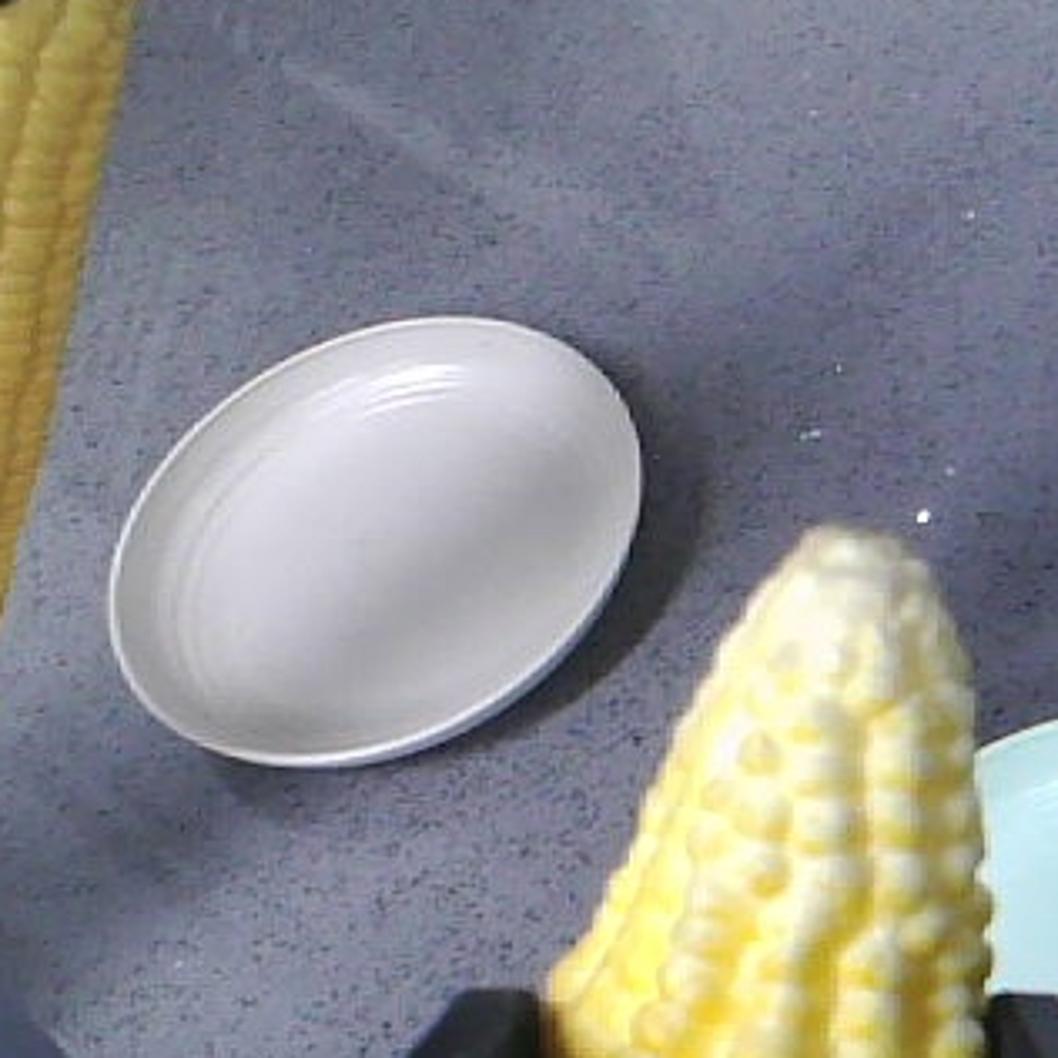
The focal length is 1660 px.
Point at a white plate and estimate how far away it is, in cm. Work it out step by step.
Position in the image: (390, 534)
Opposite edges: (123, 671), (626, 419)
Span in the image = sqrt((626 - 123)**2 + (671 - 419)**2) = 563 px
Actual span ~ 19.7 cm
Distance = focal length * actual span / span in the image = 1660 * 19.7 / 563 = 58.1 cm
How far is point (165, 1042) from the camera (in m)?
0.528
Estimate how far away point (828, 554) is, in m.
0.110
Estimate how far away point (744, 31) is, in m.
0.747
